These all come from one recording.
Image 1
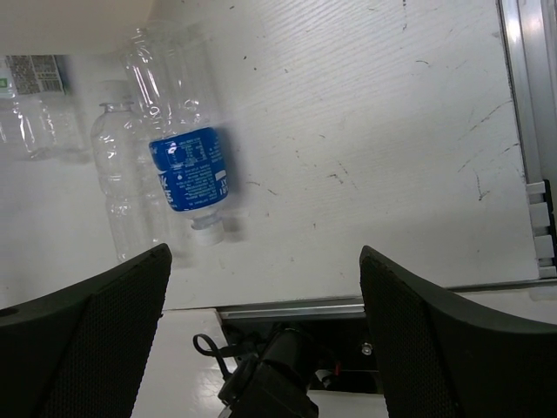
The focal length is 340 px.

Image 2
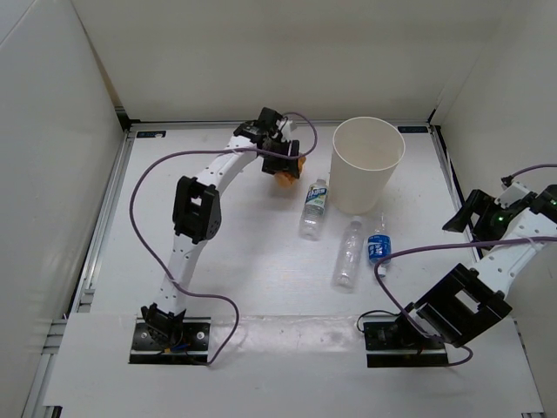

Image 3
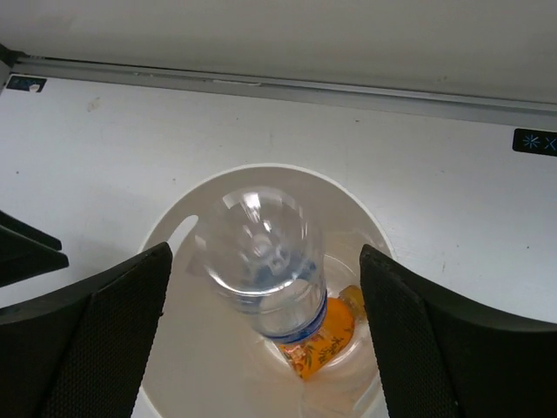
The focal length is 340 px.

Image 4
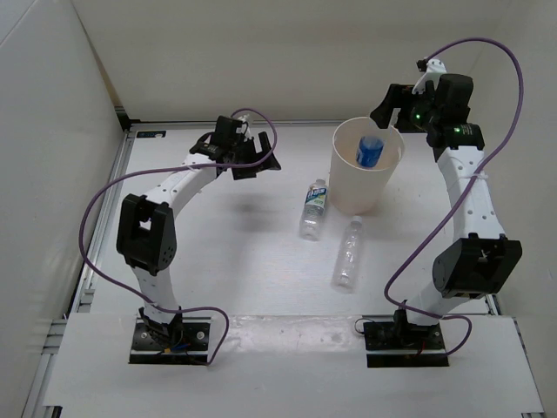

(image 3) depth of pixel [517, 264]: 15.9 in
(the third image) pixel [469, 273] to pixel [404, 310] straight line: 14.9 in
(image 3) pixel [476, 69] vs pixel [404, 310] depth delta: 13.6 in
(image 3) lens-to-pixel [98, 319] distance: 3.5 in
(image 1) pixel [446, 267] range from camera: 12.3 in
